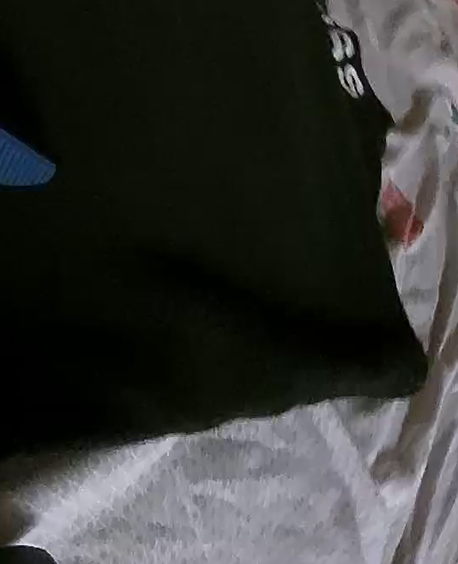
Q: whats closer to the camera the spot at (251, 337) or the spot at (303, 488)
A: The spot at (251, 337)
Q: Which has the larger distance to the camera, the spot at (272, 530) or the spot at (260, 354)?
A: The spot at (272, 530)
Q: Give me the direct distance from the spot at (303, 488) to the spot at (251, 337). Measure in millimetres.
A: 80 mm
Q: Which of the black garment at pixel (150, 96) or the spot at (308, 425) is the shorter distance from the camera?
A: The black garment at pixel (150, 96)
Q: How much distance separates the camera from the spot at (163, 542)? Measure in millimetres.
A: 144 mm
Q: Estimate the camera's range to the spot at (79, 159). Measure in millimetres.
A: 135 mm
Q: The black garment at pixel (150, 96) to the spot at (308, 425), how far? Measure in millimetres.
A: 136 mm
